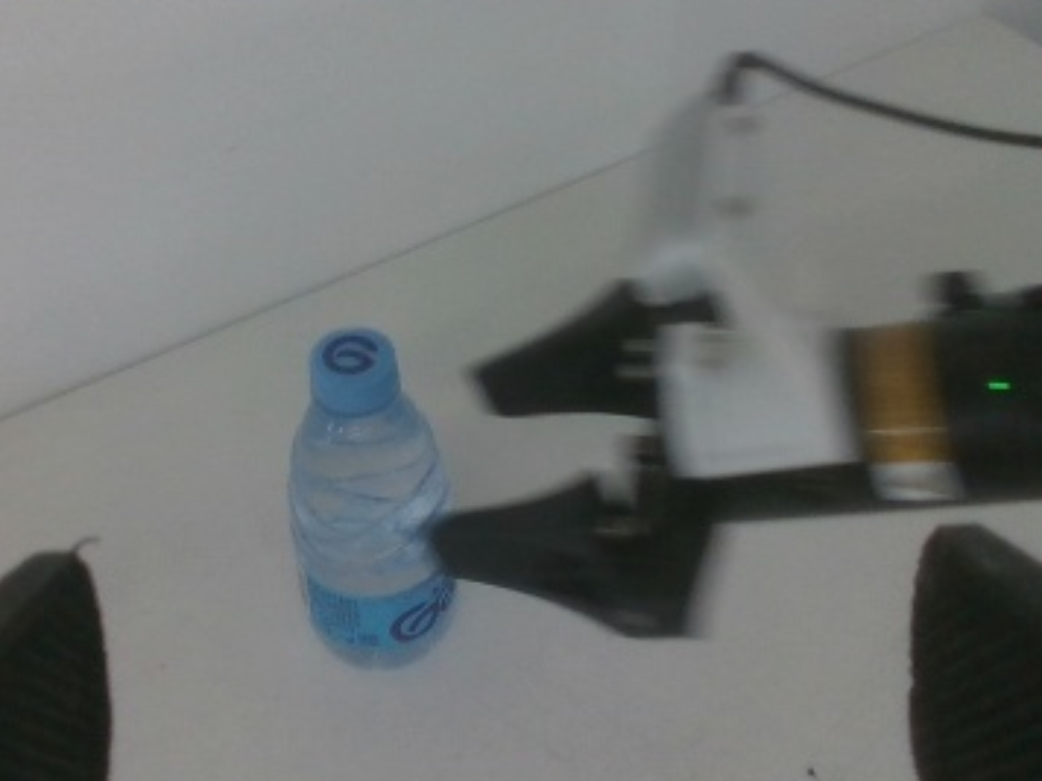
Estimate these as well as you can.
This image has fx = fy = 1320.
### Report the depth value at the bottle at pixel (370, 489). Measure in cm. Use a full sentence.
The bottle at pixel (370, 489) lies at roughly 48.4 centimetres from the camera.

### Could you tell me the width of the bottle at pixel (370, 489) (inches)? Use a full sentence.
The breadth of the bottle at pixel (370, 489) is about 2.4 inches.

